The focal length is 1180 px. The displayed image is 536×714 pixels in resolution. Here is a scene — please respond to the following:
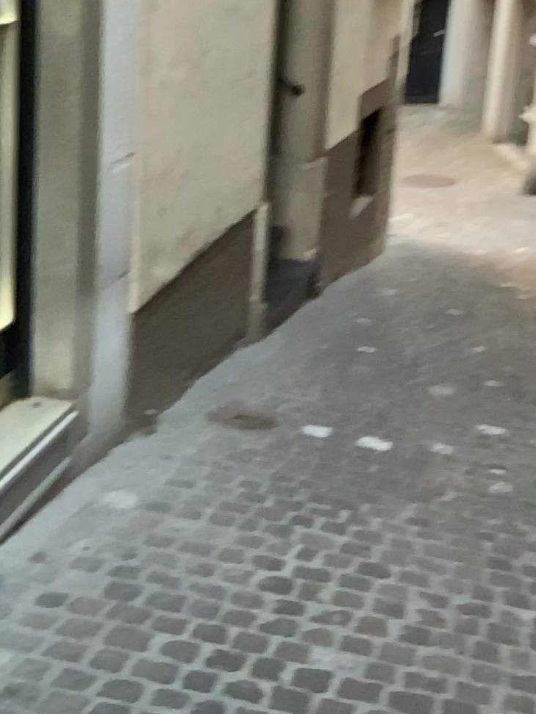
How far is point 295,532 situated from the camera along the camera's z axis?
341 cm

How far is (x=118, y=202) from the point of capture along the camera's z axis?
3.38 m

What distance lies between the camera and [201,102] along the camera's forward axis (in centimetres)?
395

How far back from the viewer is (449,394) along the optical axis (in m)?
4.95

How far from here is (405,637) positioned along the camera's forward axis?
2914 mm

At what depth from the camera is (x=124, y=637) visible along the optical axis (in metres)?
2.73

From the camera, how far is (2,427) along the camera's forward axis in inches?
126

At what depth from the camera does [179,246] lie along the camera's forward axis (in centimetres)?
403

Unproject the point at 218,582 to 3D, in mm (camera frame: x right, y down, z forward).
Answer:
(-123, 555, 3046)

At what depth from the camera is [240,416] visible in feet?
14.0

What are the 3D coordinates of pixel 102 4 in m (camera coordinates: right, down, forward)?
(-0.45, -0.95, 3.12)

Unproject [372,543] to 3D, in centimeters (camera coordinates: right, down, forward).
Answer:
(30, 52, 342)
